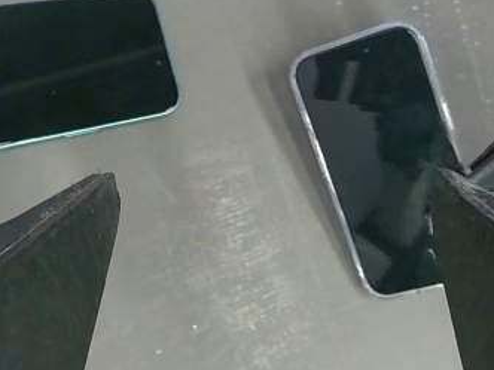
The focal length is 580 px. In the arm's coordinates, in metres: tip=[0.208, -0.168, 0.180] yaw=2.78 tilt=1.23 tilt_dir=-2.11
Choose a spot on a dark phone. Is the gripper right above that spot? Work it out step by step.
Dark phone: pixel (8, 76)
Going straight down, the gripper lands at: (130, 242)
Gap right in the picture ≈ -0.068 m
Gap up in the picture ≈ 0.074 m
Picture right, in the arm's axes = (cos(yaw), sin(yaw)) = (cos(2.78), sin(2.78)) = (-0.935, 0.354)
Picture up, in the arm's axes = (-sin(yaw), cos(yaw)) = (-0.354, -0.935)
Move = gap right * picture right + gap up * picture up = -0.068 * (-0.935, 0.354) + 0.074 * (-0.354, -0.935) = (0.037, -0.093) m
New position = tip + move = (0.208, -0.168) + (0.037, -0.093) = (0.245, -0.261) m
Distance to move = sqrt(0.037^2 + (-0.093)^2) = 0.100 m
Lined up (within 0.02 m)? 0.100 >= 0.02, so no
